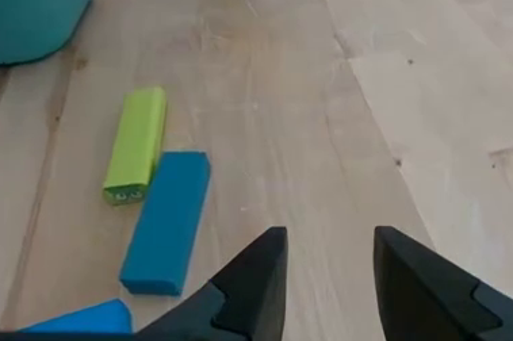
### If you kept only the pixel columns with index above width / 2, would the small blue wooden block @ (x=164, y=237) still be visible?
No.

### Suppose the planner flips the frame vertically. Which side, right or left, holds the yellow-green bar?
Left.

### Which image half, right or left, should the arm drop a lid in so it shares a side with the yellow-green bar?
Left.

